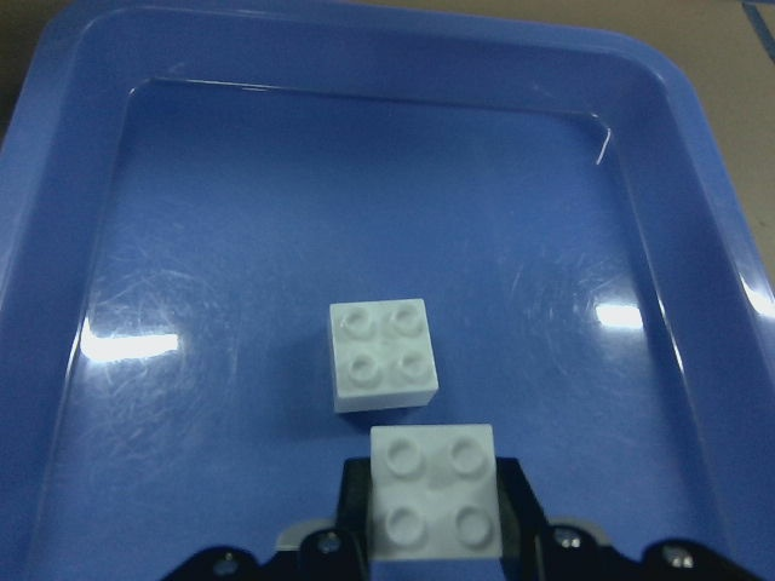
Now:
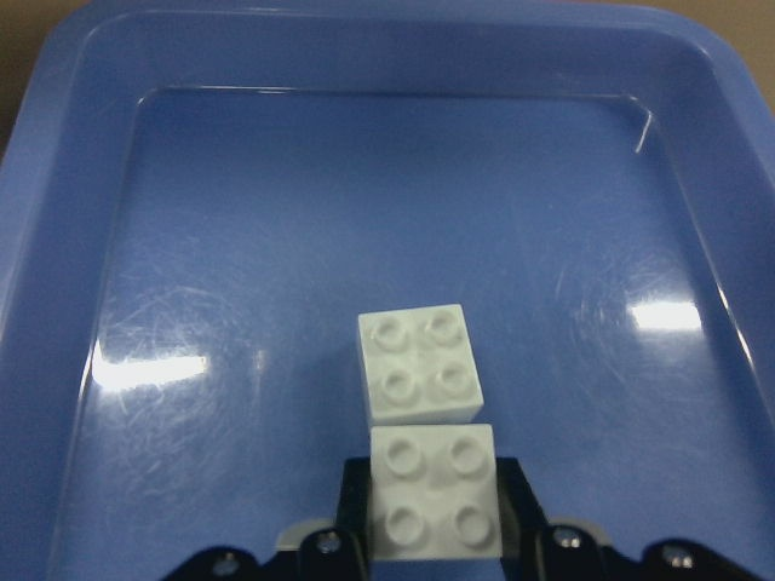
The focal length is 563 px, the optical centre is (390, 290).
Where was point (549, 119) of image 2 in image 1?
[517, 130]
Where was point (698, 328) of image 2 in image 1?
[636, 330]
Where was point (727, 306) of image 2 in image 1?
[664, 314]
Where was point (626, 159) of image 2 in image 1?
[585, 171]
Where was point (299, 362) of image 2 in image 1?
[274, 344]
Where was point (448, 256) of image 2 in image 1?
[416, 253]
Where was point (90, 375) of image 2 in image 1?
[78, 348]
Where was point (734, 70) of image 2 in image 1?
[685, 97]
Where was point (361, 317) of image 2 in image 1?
[333, 307]
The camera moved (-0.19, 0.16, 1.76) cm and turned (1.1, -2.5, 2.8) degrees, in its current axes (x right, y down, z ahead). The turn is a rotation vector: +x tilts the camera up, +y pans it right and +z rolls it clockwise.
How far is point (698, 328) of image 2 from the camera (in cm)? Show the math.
Match in image 1: (636, 330)
Lens distortion: small
Corrected for the turn = (636, 330) rotated by (-1.1, 2.5, -2.8) degrees = (668, 329)
Parallax in x = 668 - 698 = -30 px
Pixels from centre = 668 - 390 = 278 px
Depth = (focal length * move right - pixels from centre * move ahead) / parallax = (563 * (-0.19) - 278 * 1.76) / (-30) = (-106.97 - 489.28) / (-30) = -596.25 / (-30) = 19.9 cm
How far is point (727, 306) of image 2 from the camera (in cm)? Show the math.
Match in image 1: (664, 314)
Lens distortion: small
Corrected for the turn = (664, 314) rotated by (-1.1, 2.5, -2.8) degrees = (696, 311)
Parallax in x = 696 - 727 = -31 px
Pixels from centre = 696 - 390 = 306 px
Depth = (focal length * move right - pixels from centre * move ahead) / parallax = (563 * (-0.19) - 306 * 1.76) / (-31) = (-106.97 - 538.56) / (-31) = -645.53 / (-31) = 20.8 cm
